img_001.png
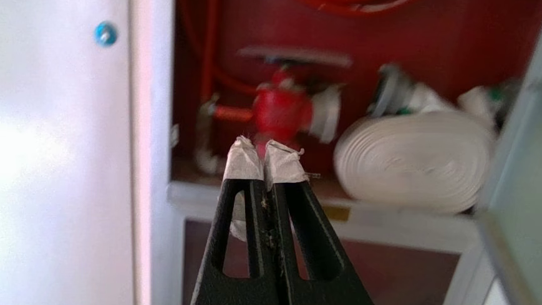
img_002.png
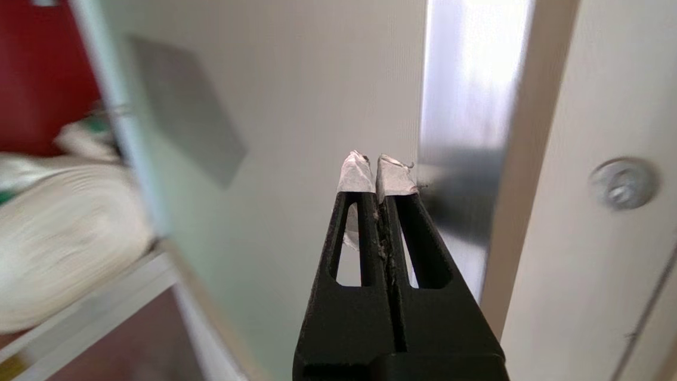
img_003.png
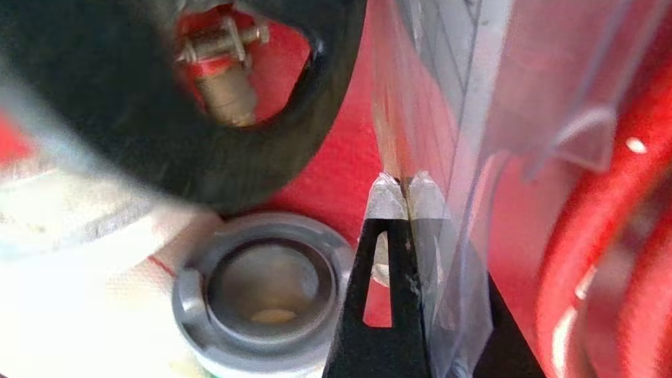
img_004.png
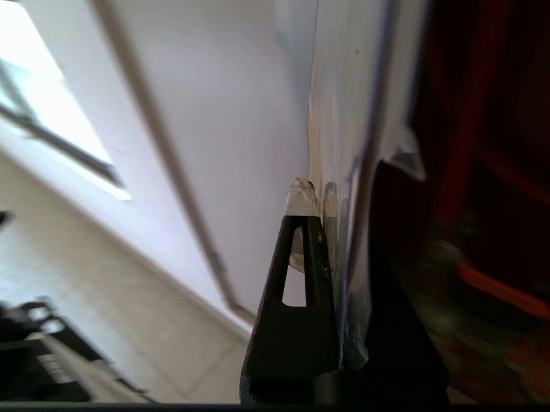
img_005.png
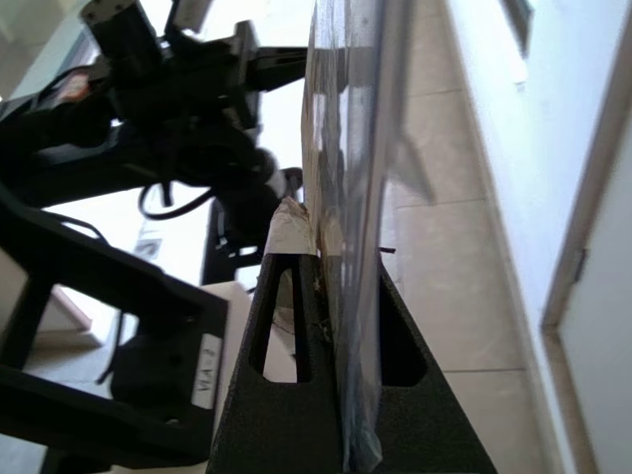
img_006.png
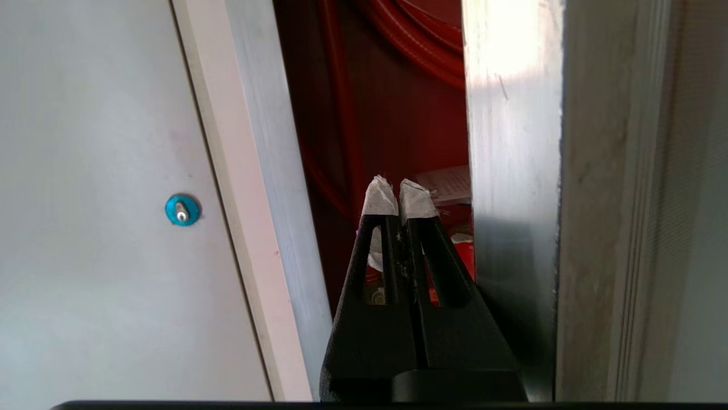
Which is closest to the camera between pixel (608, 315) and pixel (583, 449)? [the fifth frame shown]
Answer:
Pixel (608, 315).
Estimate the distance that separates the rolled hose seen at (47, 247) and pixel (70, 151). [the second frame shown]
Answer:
Approx. 0.154 m.
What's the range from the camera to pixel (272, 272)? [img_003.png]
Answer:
Approx. 0.267 m.
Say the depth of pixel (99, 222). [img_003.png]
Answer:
Approx. 0.161 m.
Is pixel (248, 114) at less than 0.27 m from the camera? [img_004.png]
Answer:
No.
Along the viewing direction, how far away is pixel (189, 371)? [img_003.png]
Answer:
Approx. 0.266 m.
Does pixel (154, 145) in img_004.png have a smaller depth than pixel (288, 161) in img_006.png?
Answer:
No.
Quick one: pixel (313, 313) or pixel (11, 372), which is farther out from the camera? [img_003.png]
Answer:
Pixel (11, 372).
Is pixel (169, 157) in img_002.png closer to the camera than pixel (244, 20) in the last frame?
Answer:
No.
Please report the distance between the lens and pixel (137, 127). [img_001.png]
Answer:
Approx. 0.997 m.
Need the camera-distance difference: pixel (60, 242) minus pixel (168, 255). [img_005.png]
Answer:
Approx. -1.500 m.
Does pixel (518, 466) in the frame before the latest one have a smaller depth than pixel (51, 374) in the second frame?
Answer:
No.
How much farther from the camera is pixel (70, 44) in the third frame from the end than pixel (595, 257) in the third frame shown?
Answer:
0.784 m.
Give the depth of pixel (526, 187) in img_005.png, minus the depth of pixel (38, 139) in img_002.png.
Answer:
0.677 m.
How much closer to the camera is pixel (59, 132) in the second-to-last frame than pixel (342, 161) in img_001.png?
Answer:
0.300 m.
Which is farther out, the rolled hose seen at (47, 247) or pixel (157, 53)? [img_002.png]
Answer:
The rolled hose seen at (47, 247).
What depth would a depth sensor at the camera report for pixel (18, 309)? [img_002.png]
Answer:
Approx. 0.549 m.
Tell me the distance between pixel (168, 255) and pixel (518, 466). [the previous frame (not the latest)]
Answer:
Approx. 1.175 m.
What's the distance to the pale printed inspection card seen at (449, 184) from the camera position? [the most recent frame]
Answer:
Approx. 0.437 m.
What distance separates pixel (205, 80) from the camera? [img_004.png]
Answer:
Approx. 0.682 m.
